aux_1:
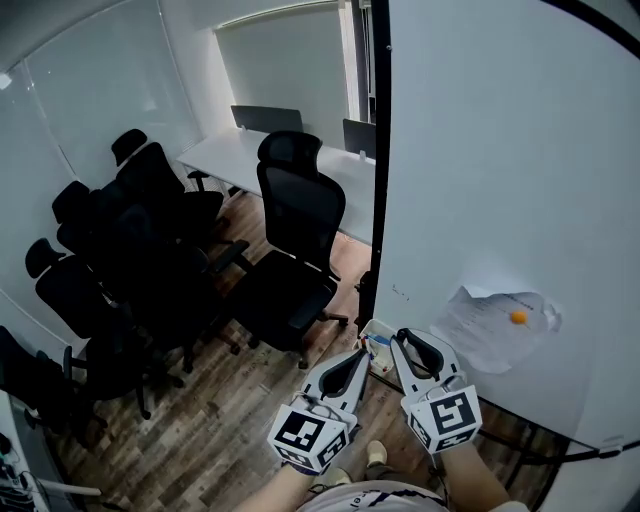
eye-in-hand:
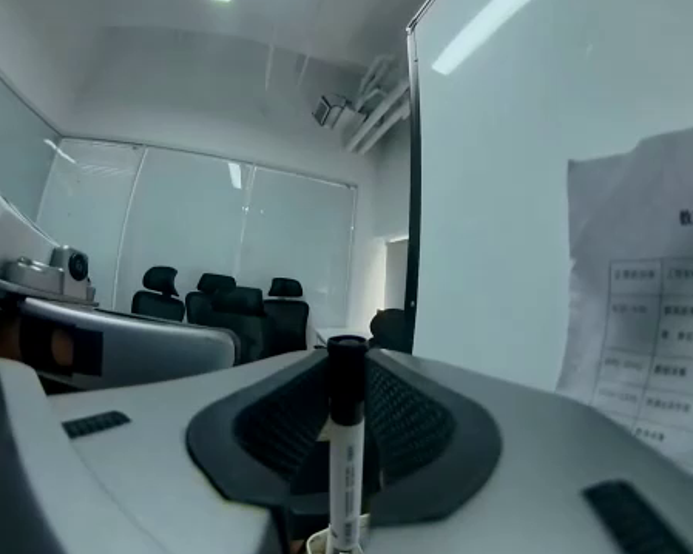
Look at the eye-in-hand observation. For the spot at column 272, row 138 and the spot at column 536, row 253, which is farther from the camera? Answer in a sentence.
Comparing the spot at column 536, row 253 and the spot at column 272, row 138, the more distant object is the spot at column 272, row 138.

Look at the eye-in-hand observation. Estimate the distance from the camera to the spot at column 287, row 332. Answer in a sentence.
The distance from the camera to the spot at column 287, row 332 is 6.9 feet.

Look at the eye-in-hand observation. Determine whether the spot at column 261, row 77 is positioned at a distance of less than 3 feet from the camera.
No

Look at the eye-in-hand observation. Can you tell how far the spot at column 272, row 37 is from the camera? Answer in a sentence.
The estimated depth of the spot at column 272, row 37 from the camera is 4.9 feet.

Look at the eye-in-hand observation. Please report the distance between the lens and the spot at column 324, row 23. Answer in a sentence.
Seen from the camera, the spot at column 324, row 23 lies at a depth of 4.6 feet.

